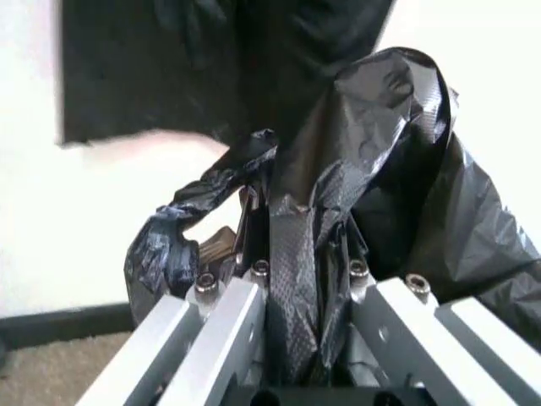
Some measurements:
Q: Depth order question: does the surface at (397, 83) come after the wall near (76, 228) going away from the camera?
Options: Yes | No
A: No
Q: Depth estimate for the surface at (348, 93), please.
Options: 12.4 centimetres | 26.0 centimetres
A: 12.4 centimetres
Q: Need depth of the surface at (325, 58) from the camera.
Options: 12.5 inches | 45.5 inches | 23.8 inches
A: 12.5 inches
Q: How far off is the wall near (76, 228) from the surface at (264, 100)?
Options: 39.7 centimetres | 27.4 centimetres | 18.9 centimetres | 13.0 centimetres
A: 27.4 centimetres
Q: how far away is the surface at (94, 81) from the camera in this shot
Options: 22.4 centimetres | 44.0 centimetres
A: 22.4 centimetres
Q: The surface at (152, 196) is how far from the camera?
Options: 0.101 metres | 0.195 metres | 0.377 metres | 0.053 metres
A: 0.377 metres
